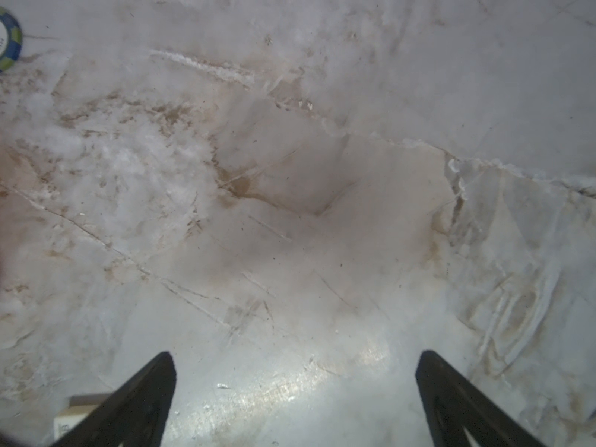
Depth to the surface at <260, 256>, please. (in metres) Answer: 0.156m
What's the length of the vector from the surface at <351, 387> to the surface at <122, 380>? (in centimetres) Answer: 14.4cm
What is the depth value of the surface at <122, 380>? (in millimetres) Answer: 160mm
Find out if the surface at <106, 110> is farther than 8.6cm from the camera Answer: yes
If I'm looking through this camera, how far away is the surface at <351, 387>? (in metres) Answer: 0.154m
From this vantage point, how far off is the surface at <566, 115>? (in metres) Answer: 0.150m
